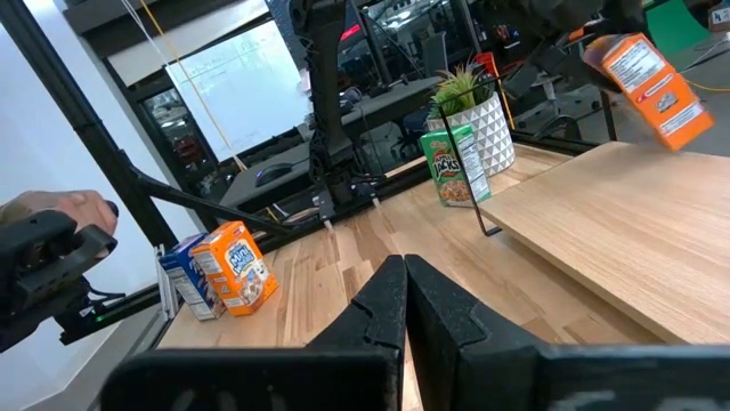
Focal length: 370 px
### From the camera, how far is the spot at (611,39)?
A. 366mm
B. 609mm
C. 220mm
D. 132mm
A.

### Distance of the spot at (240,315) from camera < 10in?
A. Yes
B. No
B.

